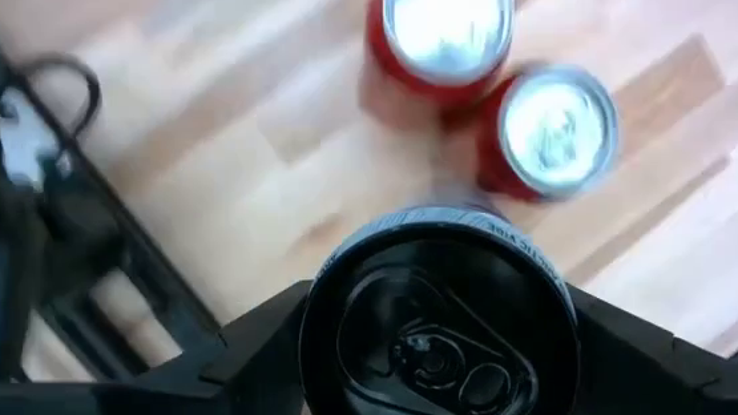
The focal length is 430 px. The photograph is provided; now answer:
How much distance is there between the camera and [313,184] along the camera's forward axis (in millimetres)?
299

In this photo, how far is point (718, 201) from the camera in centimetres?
32.4

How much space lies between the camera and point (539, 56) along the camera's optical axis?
0.30 m

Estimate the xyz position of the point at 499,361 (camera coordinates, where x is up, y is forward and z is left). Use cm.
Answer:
(-3.1, 8.4, -2.6)

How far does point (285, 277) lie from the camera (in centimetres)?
30.2

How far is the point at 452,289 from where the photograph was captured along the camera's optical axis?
3.35 inches

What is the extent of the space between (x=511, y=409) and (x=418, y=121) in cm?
23.9

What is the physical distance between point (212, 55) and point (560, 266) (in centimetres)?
28.8

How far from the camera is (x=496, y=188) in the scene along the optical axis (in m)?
0.31

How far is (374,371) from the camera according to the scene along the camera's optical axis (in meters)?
0.09

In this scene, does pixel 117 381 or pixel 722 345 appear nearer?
pixel 117 381

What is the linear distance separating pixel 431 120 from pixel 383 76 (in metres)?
0.04

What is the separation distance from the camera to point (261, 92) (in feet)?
0.96

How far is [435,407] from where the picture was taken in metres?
0.09

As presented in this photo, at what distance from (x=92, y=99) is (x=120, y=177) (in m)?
0.05

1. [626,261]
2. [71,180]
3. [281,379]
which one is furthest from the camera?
[626,261]

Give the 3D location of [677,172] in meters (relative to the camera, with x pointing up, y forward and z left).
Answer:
(0.027, 0.319, -0.238)

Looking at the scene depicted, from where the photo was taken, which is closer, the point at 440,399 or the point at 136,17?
the point at 440,399

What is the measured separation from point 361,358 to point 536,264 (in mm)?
40

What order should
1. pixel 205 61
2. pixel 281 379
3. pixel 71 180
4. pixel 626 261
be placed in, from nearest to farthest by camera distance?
pixel 281 379
pixel 71 180
pixel 205 61
pixel 626 261

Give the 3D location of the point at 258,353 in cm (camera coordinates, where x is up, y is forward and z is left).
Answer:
(-2.2, 6.6, 1.7)

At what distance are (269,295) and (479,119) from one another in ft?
0.64
